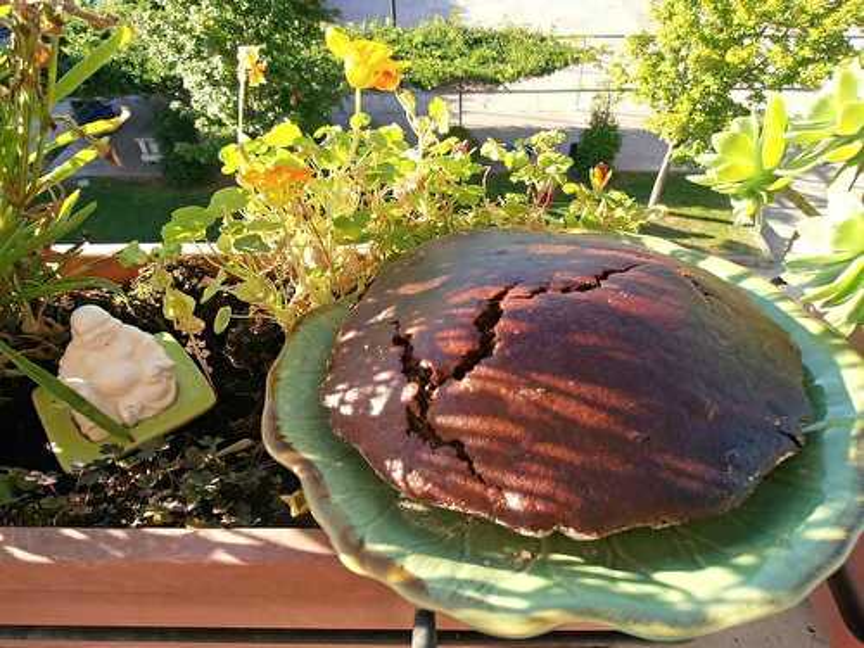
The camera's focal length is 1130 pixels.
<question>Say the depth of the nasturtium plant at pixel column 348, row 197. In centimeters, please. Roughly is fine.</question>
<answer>Approximately 74 cm.</answer>
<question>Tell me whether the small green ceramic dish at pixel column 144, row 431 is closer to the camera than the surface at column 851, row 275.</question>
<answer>No.</answer>
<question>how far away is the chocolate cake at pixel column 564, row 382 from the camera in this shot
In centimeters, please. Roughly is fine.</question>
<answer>The camera is 57 cm from the chocolate cake at pixel column 564, row 382.</answer>
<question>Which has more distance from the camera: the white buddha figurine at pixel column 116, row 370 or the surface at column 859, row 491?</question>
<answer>The white buddha figurine at pixel column 116, row 370 sits farther back.</answer>
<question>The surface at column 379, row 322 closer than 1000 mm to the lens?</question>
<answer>Yes.</answer>
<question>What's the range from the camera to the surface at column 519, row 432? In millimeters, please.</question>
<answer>The depth is 561 mm.</answer>
